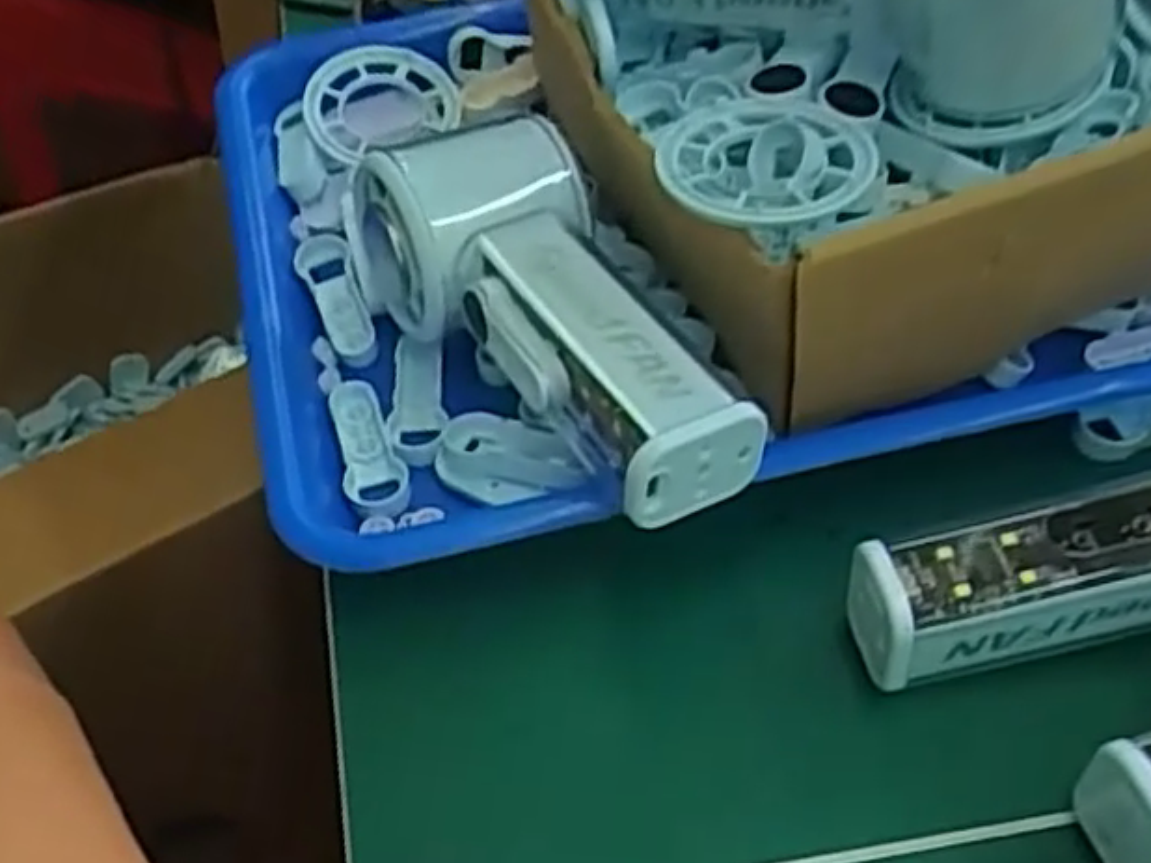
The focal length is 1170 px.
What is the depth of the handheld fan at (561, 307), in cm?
34.0
